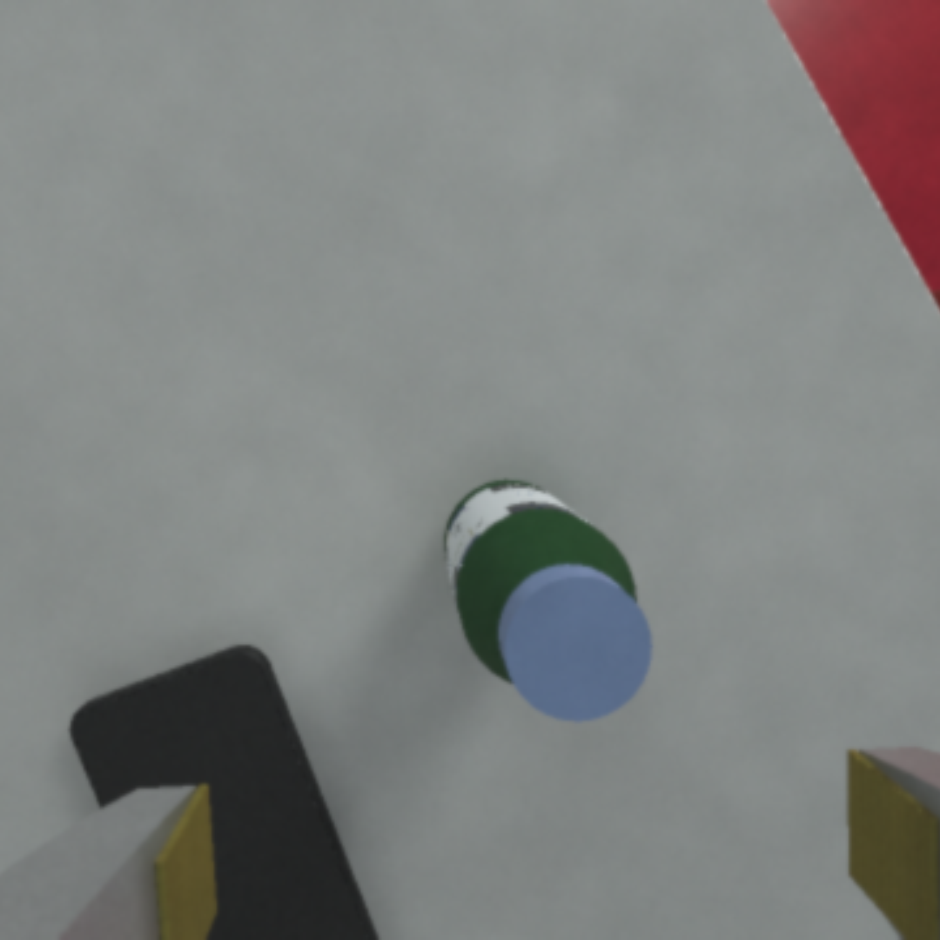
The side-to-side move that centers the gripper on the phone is 7.2cm to the left.
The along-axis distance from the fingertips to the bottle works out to 7.8cm.
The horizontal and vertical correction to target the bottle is 1.4cm to the right and 0.8cm up.
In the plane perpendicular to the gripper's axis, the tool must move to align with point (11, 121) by 14.7cm to the left and 14.1cm up.
